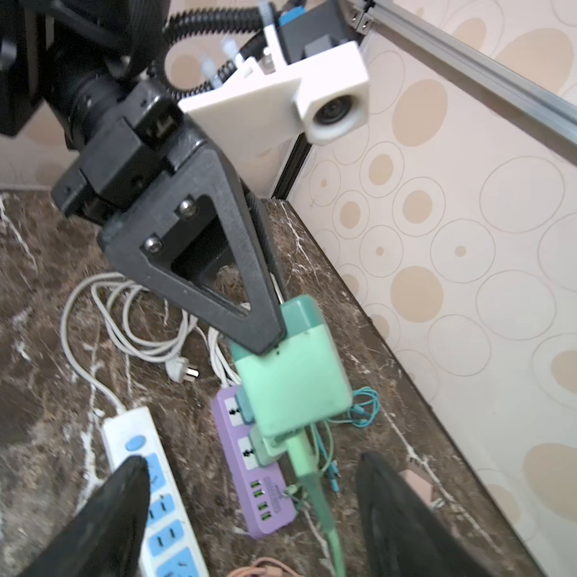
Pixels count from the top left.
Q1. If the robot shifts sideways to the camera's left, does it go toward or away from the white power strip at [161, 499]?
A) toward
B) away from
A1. A

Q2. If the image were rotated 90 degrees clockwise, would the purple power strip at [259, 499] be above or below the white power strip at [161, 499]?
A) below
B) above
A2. A

